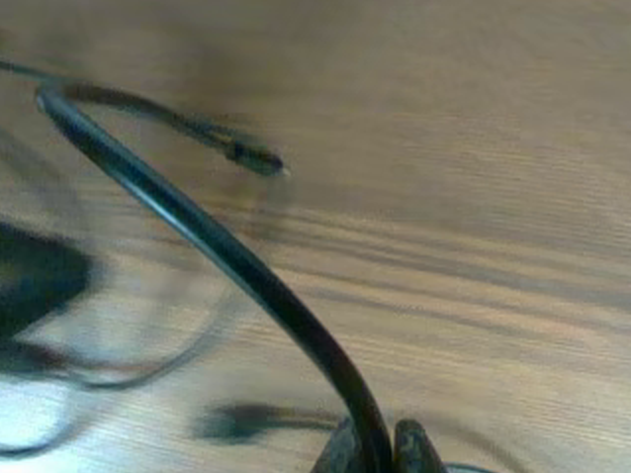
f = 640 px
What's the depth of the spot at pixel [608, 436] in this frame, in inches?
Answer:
9.6 in
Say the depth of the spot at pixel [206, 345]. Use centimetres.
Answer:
30.1 cm
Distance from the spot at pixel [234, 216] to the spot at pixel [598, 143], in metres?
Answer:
0.163 m
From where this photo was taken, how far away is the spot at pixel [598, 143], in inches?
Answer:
9.9 in
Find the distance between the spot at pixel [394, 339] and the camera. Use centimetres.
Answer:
27.3 cm
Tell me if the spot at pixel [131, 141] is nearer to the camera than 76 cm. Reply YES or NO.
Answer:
YES
